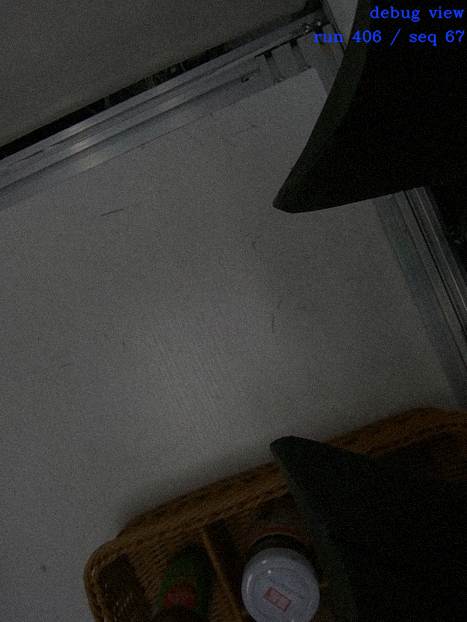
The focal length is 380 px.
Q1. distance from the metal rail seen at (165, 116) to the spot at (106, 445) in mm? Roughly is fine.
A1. Roughly 362 millimeters

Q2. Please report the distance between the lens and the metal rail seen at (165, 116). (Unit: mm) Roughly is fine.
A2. Roughly 410 millimeters

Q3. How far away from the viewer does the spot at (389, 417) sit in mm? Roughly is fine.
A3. Roughly 382 millimeters

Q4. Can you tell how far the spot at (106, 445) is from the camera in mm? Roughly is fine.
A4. Roughly 408 millimeters

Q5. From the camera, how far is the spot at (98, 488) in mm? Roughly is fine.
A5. Roughly 409 millimeters

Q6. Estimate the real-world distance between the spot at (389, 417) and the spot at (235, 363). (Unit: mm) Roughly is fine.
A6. Roughly 164 millimeters

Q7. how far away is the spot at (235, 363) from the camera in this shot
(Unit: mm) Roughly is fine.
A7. Roughly 396 millimeters

